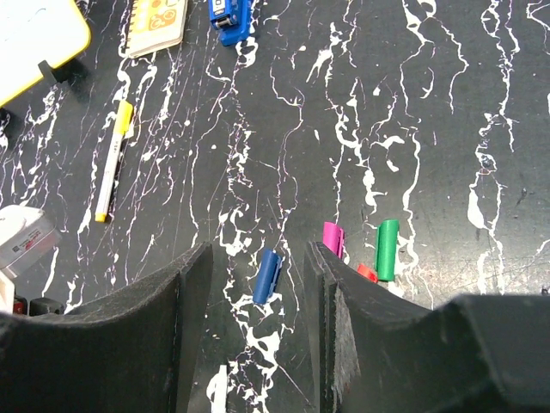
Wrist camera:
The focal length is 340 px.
Q1. The gripper tips — how far from the short blue plastic cap at pixel (266, 274) (centimetres)? Round it. Return JSON.
A1. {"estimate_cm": 11}

Q2. how far from the green cap at pixel (388, 249) are the gripper tips right now
Give it in centimetres. Round it. Return JSON.
A2. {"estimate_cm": 12}

Q3. How far into the scene is the magenta cap at pixel (333, 237), counting from the camera (centimetres)? Round it. Return JSON.
A3. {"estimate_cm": 25}

Q4. Is the yellow cap at pixel (125, 115) less than 20 cm from where the fingers end? Return JSON.
A4. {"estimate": false}

Q5. Relative to the hand, does the magenta cap at pixel (333, 237) fall on the left or right? Return JSON.
A5. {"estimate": "right"}

